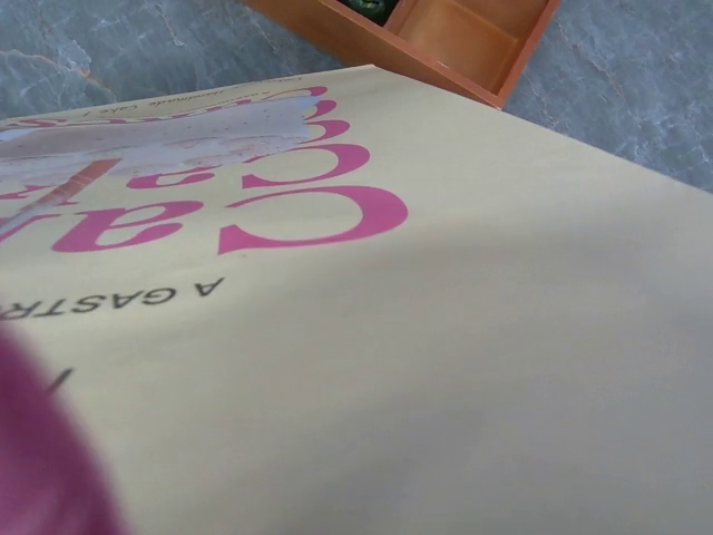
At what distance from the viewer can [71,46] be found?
295 mm

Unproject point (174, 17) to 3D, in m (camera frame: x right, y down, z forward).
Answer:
(-0.127, -0.178, 0.305)

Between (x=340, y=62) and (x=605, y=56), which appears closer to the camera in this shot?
(x=340, y=62)

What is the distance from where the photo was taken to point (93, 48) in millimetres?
296

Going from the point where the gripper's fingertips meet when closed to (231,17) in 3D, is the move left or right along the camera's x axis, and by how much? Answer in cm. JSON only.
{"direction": "left", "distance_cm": 8.6}

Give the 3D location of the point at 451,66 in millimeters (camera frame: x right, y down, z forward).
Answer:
(72, -150, 321)

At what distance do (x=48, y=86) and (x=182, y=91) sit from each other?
8.7 centimetres

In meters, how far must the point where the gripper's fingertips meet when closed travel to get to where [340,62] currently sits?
0.238

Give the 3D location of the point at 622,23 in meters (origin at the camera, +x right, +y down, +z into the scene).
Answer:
(0.215, -0.196, 0.346)

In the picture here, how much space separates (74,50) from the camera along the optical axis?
295 millimetres

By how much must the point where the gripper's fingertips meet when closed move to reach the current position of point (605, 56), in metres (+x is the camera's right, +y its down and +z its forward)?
(0.201, -0.189, 0.193)

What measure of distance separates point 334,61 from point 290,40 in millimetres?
35

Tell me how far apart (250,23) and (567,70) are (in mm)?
244

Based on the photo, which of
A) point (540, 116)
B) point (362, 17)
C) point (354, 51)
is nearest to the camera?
point (362, 17)

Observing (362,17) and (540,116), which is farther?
(540,116)

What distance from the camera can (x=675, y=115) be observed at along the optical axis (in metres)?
0.344

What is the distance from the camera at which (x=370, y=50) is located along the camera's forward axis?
286mm

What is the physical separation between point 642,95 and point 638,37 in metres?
0.049

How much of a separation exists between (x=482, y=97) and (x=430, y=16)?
98 millimetres

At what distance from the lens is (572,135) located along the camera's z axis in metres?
0.331

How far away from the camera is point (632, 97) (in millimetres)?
341

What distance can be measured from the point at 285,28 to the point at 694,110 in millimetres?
328

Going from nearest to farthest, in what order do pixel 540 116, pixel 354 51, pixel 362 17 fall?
pixel 362 17 → pixel 354 51 → pixel 540 116

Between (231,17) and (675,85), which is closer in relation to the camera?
(231,17)

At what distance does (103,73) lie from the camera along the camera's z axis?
0.969ft

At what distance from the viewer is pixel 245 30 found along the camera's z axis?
0.310 meters
